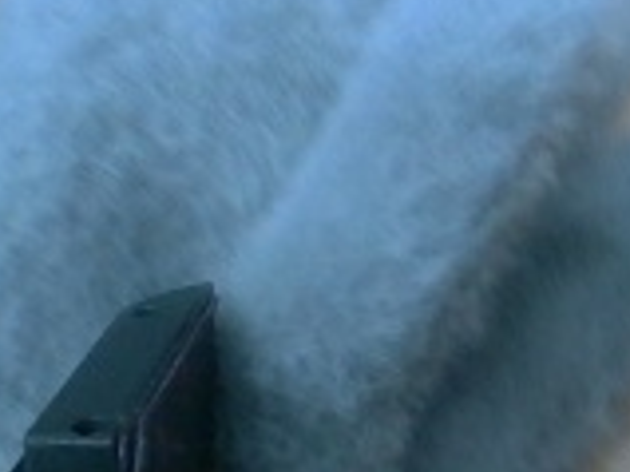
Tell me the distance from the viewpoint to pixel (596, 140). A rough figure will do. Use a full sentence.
The distance between the lens and pixel (596, 140) is 13 centimetres.

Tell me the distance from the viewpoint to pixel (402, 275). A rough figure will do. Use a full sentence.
The distance between the lens and pixel (402, 275) is 10 centimetres.

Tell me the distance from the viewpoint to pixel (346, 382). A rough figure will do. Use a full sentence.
The distance between the lens and pixel (346, 382) is 9 centimetres.

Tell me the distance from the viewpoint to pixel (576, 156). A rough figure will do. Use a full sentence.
The distance between the lens and pixel (576, 156) is 12 centimetres.

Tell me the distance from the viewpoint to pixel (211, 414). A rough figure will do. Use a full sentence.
The distance between the lens and pixel (211, 414) is 9 centimetres.

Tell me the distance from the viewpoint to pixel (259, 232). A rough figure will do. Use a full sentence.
The distance between the lens and pixel (259, 232) is 11 centimetres.

